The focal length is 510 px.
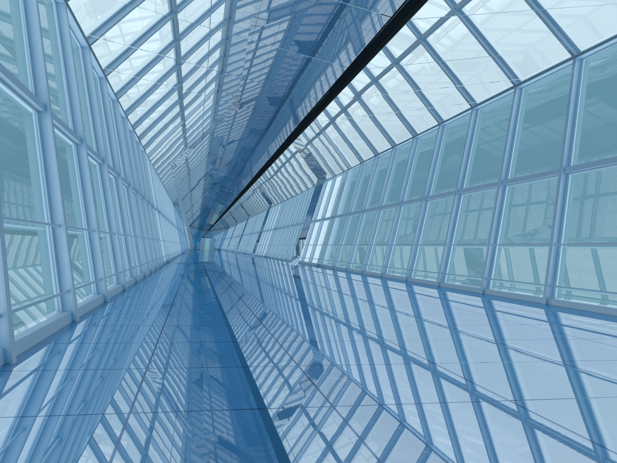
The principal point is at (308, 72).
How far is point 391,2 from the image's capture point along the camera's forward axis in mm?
6096

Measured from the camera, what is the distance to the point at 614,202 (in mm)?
42211

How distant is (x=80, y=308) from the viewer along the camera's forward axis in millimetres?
5665

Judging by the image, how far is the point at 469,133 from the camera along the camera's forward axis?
1351 centimetres

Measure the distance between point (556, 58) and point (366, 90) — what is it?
376 cm

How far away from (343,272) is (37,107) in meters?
14.8

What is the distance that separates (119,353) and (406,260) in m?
30.7

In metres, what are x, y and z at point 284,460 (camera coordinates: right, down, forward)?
(-0.09, 1.49, 1.95)

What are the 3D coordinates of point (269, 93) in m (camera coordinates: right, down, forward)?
(-0.80, 0.44, 10.47)

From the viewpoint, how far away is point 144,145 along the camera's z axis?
20.1 m

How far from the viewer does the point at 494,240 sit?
10.6 m

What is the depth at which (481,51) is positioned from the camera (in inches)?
335

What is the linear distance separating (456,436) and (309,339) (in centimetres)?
251

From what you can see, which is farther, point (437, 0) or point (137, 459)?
point (437, 0)

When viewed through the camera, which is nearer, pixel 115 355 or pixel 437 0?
pixel 115 355

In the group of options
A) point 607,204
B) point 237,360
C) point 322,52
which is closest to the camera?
point 237,360

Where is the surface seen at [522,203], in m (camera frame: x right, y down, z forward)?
(16.12, 9.85, 38.38)

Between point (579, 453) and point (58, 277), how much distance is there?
4964 millimetres

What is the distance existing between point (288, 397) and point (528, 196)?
134ft

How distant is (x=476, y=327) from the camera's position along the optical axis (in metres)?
5.60

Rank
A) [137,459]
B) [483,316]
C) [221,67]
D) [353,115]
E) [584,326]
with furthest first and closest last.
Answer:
[353,115] → [221,67] → [483,316] → [584,326] → [137,459]

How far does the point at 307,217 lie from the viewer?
25.5m

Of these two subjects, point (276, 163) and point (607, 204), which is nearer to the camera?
point (276, 163)
